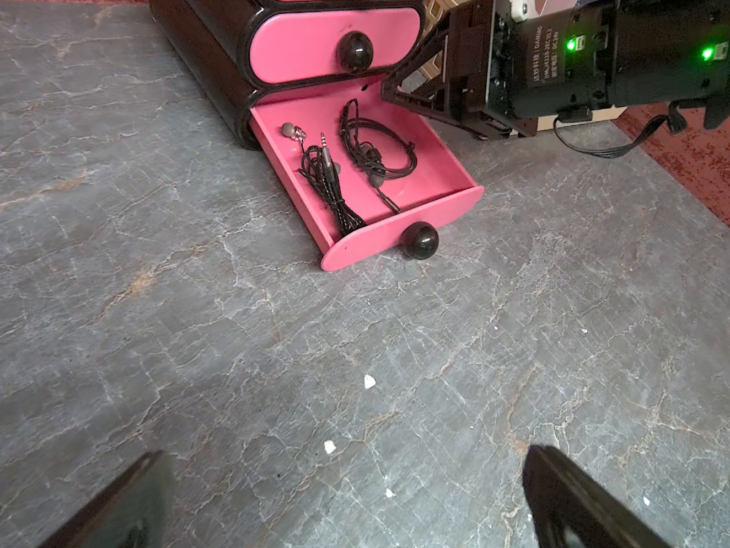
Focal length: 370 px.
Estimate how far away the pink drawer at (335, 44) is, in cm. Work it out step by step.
Real span ~ 5.0 cm
Edge pixels: (330, 11), (340, 73)
Span in pixels = sqrt((340 - 330)**2 + (73 - 11)**2) = 63 px
Distance = focal length * real span / span in pixels = 370 * 5.0 / 63 = 29.4 cm
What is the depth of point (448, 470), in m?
0.242
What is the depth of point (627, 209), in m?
0.479
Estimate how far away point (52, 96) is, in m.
0.323
